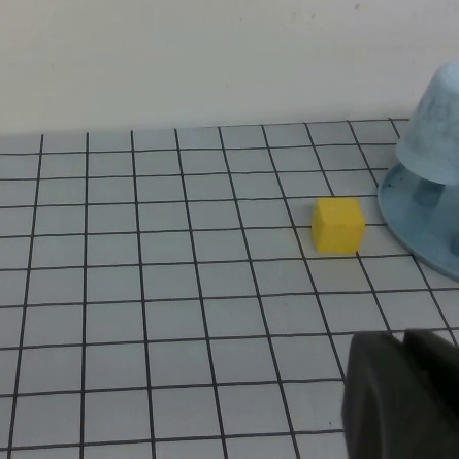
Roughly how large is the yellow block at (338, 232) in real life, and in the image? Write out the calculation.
Physical size ≈ 5.0 cm
Edges: (338, 198), (338, 253)
Size in pixels = 253 − 198 = 55 px
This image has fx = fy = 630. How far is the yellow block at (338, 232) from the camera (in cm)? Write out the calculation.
Distance from the camera = focal length × physical size / size in pixels = 630 × 5.0 / 55 = 57.3 cm
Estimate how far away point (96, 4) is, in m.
0.597
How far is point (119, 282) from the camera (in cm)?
54.0
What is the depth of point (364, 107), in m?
0.715
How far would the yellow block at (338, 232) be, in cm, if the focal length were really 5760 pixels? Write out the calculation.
Distance from the camera = focal length × physical size / size in pixels = 5760 × 5.0 / 55 = 523.6 cm
